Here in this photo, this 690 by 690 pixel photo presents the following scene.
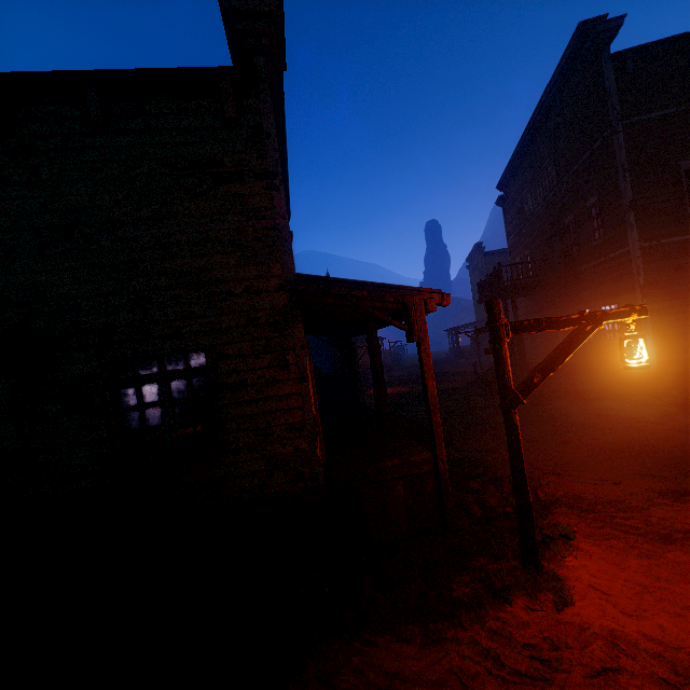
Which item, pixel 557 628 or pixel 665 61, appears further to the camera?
pixel 665 61

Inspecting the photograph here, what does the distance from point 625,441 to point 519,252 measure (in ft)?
57.2

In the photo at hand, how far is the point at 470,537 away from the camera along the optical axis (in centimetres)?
502

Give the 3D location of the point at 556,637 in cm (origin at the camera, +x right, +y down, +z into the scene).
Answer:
(205, 283, 334)

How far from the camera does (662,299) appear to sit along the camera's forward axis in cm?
1099

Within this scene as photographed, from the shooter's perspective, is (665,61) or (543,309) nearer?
(665,61)

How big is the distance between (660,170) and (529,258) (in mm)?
10045

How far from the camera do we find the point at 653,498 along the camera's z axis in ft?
18.0

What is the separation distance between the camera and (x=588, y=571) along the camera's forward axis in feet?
13.6

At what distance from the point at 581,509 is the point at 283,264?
604 centimetres

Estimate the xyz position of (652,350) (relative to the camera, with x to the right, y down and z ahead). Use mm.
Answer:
(9863, 190, 11055)

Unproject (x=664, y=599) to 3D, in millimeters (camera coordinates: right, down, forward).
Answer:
(3335, 2660, 3600)

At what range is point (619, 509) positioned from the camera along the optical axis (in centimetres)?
536

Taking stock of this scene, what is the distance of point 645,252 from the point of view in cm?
1107

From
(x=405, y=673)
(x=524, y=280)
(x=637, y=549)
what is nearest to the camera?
(x=405, y=673)

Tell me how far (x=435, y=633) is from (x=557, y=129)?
1882 cm

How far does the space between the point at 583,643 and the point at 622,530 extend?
2.27 metres

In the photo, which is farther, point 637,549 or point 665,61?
point 665,61

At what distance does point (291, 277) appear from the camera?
5.08 metres

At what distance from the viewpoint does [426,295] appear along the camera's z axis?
211 inches

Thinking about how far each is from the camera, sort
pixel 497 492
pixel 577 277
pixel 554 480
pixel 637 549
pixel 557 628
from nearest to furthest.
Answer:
pixel 557 628 < pixel 637 549 < pixel 497 492 < pixel 554 480 < pixel 577 277

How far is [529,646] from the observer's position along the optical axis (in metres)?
3.28

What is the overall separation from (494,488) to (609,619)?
7.04 ft
